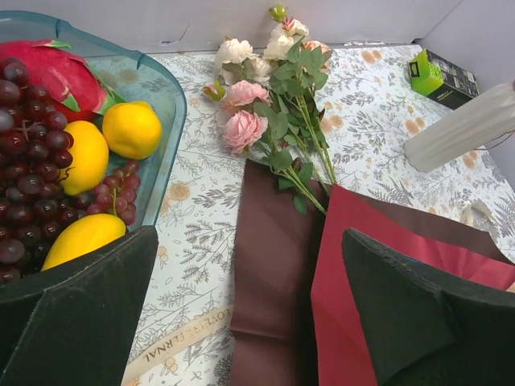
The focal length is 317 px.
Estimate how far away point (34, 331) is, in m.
0.066
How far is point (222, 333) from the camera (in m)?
0.395
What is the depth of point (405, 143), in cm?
68.7
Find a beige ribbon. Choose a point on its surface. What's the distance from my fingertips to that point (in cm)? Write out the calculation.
Where the fingertips would meet: at (248, 234), depth ≈ 14.9 cm
Beige ribbon: at (172, 341), depth ≈ 36.7 cm
Forward = object depth - fingertip depth = 36.7 - 14.9 = 21.8 cm
Right of the fingertips ≈ -9.0 cm
Down from the fingertips ≈ 15.3 cm
Total distance = √(forward² + right² + down²) = √(21.8² + (-9.0)² + 15.3²) = 28.1 cm
